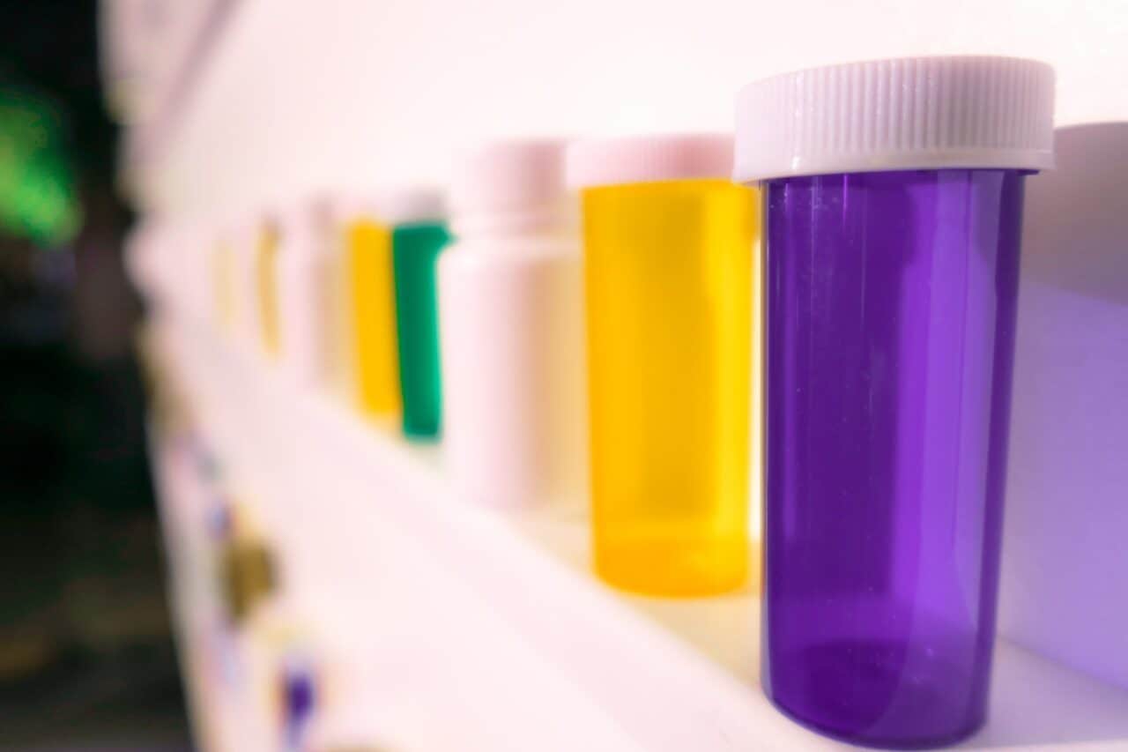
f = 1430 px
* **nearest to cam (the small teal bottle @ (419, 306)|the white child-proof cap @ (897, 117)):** the white child-proof cap
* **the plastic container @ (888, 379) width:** 1.3 inches
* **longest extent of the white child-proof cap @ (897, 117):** 1.6 inches
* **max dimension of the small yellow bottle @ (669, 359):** 3.0 inches
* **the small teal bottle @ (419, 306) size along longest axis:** 2.4 inches
